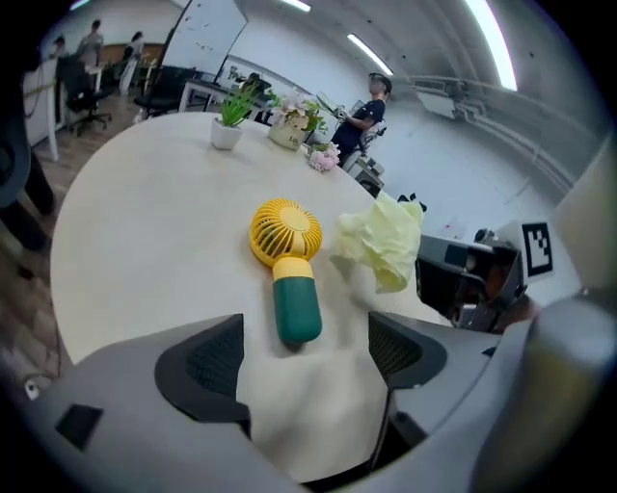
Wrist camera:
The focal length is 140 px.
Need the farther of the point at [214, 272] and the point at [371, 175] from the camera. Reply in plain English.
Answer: That would be the point at [371, 175].
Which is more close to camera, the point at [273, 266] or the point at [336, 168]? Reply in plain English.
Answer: The point at [273, 266].
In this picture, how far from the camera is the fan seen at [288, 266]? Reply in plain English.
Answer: 12.3 centimeters, roughly.
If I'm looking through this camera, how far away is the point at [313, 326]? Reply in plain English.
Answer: I'd estimate 10.3 centimeters.
